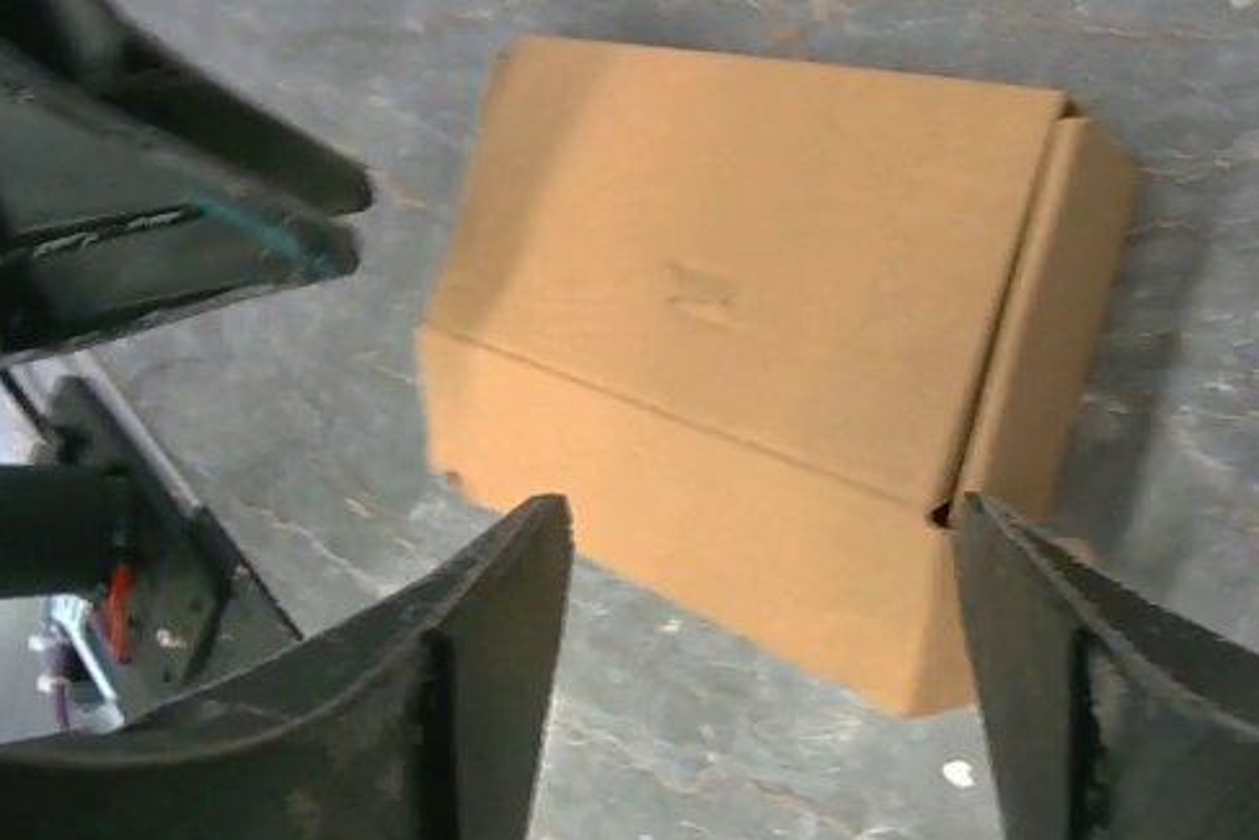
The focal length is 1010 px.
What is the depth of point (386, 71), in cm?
41.4
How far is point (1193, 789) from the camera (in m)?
0.069
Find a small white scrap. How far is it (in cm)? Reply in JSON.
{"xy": [957, 771], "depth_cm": 26.0}
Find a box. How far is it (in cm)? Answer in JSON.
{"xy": [756, 326], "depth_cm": 23.6}
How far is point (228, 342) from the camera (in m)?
0.466
